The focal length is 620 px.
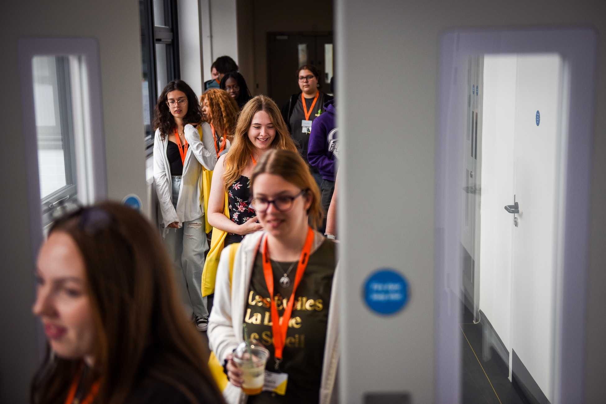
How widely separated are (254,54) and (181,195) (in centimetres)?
780

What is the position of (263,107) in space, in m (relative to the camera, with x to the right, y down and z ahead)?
(-0.22, -0.53, 3.46)

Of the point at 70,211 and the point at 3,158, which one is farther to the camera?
the point at 3,158

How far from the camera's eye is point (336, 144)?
473 cm

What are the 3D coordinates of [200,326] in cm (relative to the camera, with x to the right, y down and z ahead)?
(-74, 90, 448)

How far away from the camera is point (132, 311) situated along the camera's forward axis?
4.21 ft

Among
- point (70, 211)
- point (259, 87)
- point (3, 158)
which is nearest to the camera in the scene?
point (70, 211)

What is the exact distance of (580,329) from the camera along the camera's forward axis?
1665 millimetres

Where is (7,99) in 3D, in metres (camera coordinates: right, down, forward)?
(-0.82, -0.29, 1.72)

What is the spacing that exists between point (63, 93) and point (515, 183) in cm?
244

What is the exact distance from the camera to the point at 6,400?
1.83 m

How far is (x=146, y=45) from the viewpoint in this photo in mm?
6105

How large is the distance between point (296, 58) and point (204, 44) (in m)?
3.57

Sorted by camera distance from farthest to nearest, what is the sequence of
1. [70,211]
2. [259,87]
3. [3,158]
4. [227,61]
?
[259,87] → [227,61] → [3,158] → [70,211]

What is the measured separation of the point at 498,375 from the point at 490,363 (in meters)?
0.13

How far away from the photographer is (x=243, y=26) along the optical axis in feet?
31.2

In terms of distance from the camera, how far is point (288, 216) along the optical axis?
2061mm

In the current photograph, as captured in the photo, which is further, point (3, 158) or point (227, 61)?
point (227, 61)

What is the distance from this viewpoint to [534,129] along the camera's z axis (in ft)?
10.3

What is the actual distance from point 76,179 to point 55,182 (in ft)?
2.35

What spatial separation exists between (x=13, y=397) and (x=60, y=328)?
0.70 meters

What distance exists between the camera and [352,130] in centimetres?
152
